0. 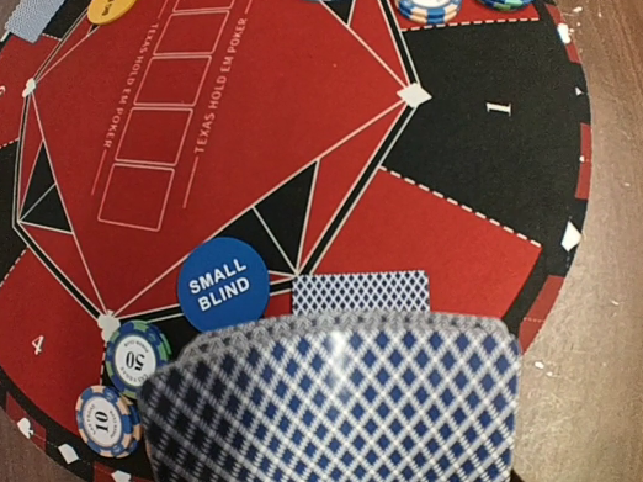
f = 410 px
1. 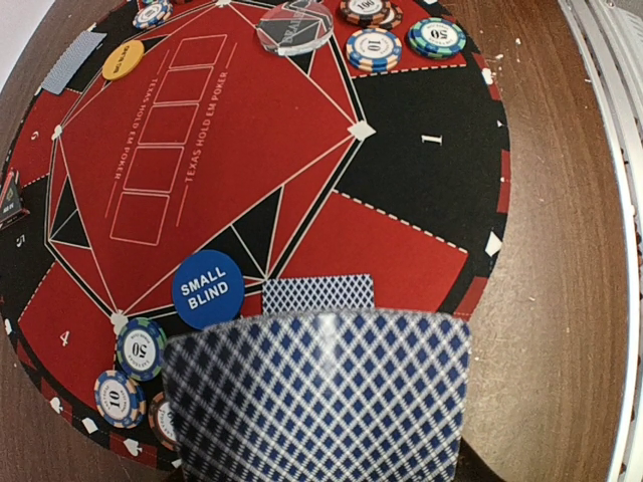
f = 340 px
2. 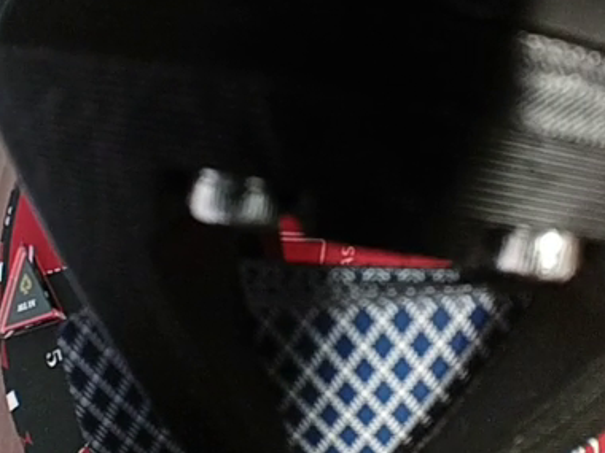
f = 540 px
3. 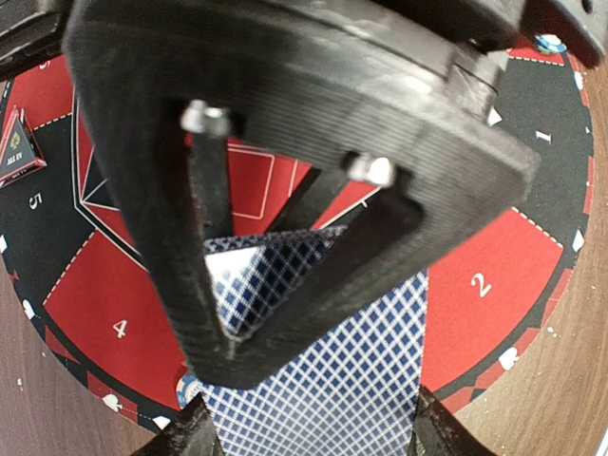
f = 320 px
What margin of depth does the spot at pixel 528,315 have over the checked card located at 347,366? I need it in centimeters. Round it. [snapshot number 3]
9
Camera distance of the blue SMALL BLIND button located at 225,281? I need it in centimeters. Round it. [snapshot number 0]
20
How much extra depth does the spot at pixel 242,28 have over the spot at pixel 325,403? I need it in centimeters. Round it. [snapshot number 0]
17
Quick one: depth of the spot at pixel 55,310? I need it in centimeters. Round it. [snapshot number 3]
17
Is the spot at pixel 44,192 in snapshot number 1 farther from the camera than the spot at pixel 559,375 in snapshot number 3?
Yep
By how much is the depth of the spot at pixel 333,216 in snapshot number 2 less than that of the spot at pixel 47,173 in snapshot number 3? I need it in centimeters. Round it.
13
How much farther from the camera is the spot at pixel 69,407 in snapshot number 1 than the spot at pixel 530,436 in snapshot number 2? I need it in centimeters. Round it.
14
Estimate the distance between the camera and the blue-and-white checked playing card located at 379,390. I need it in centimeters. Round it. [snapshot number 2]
6
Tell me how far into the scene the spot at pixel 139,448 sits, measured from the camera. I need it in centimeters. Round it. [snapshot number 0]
19
